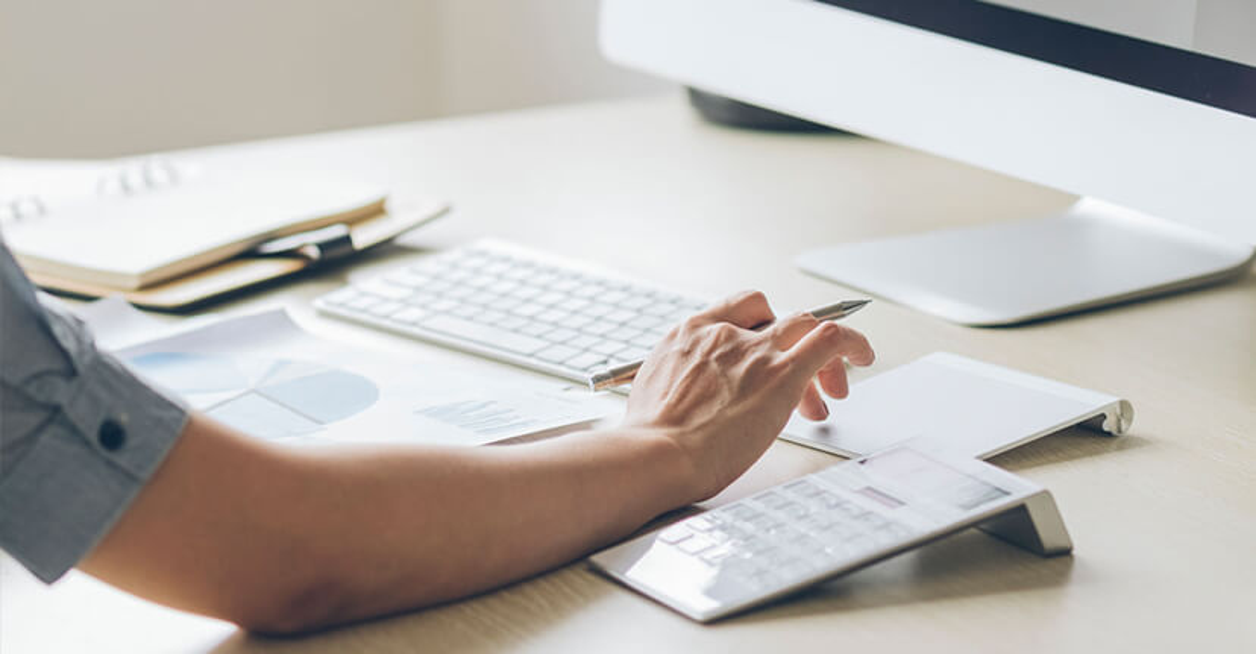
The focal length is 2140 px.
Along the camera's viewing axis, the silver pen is 36 inches out.
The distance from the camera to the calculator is 31 inches.
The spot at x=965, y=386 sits 37 inches from the camera.
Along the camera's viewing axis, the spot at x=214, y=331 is 40 inches out.
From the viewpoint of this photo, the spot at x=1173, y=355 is 39 inches away.
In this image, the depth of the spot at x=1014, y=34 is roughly 40 inches.
